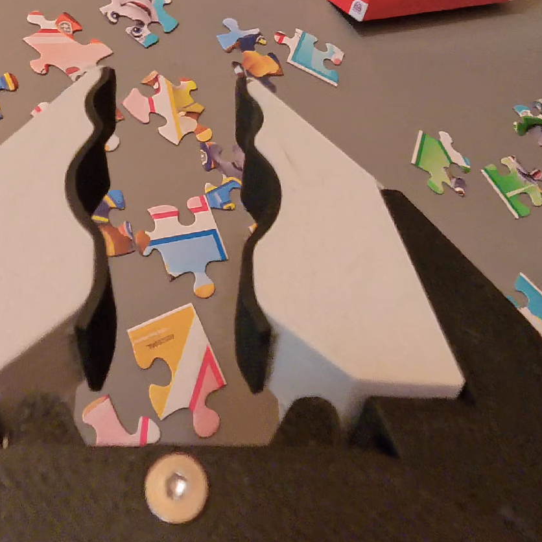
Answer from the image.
**Say how far the surface at x=171, y=253 is from the surface at x=11, y=526.**
20.9 cm

**How far away does the surface at x=11, y=526 sit from the point where this was shot?**
5.2 cm

**Tell me the distance from the viewpoint to the surface at x=448, y=437.**
6.9 cm

**Depth to the surface at x=465, y=200, please.**
35.4 cm

**What's the distance to the surface at x=323, y=336 from the camera position?**
7.5 cm

**How far do you reckon the surface at x=448, y=437 is from the surface at x=0, y=58?**
26.8 cm

**How far is the surface at x=171, y=253 from where the picture was taken?**
25.7 cm

